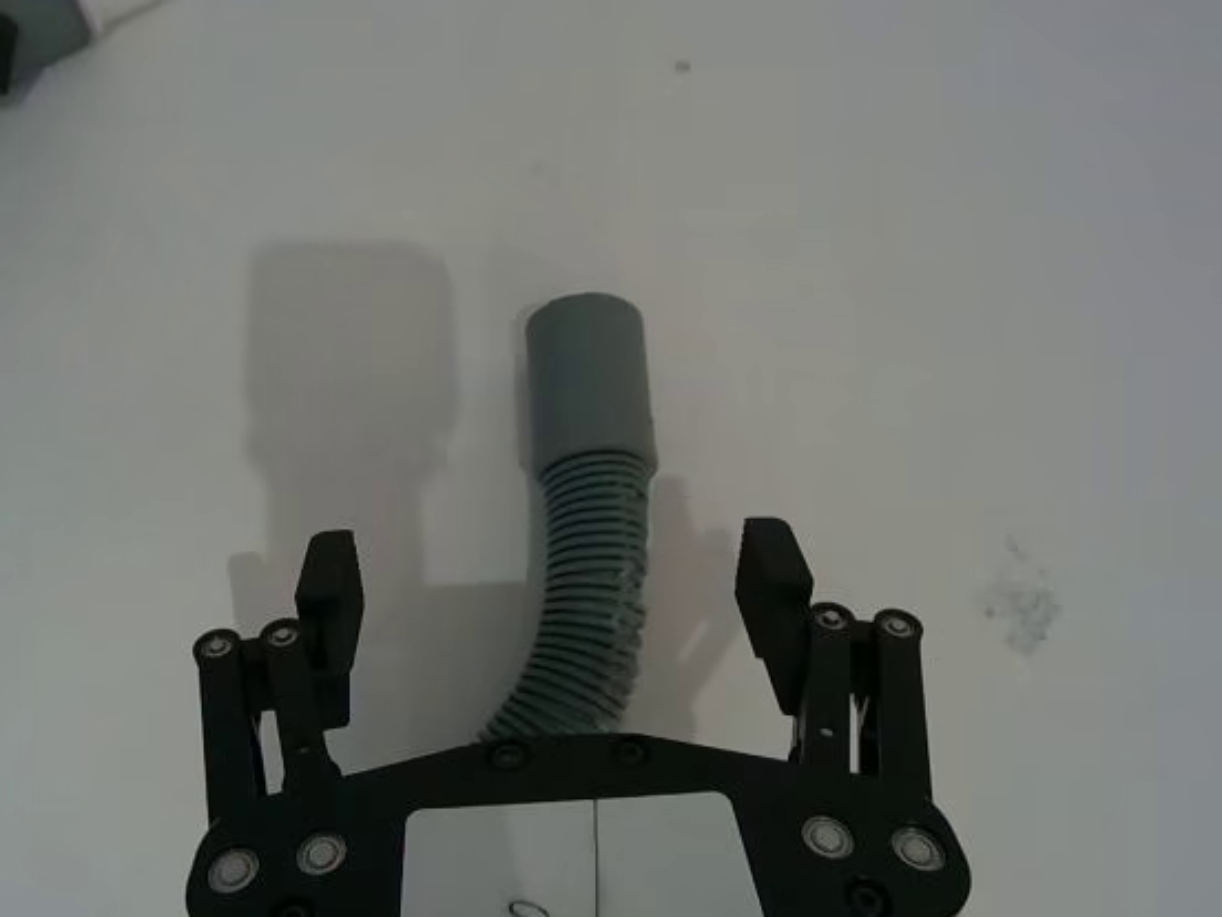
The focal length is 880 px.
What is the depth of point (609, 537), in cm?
18.6
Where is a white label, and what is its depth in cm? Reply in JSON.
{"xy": [609, 895], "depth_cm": 10.0}
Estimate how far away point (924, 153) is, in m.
0.240
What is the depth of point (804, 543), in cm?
21.3
